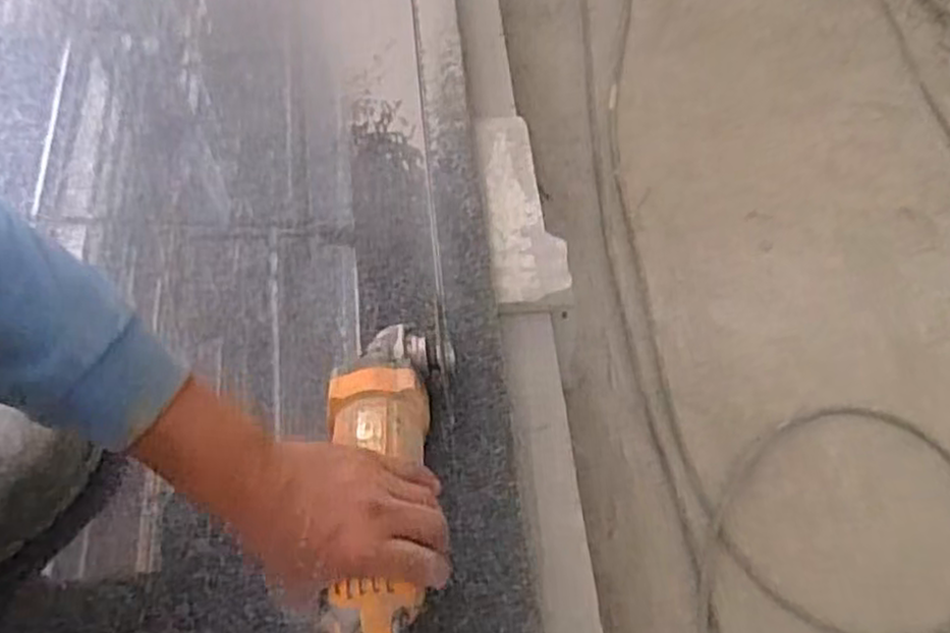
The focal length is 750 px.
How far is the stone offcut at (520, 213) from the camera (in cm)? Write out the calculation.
Endpoints: (511, 115), (535, 309)
Actual size ~ 19.9 cm
Size in pixels = sqrt((535 - 511)**2 + (309 - 115)**2) = 195 px
Depth = focal length * actual size / size in pixels = 750 * 19.9 / 195 = 76.5 cm
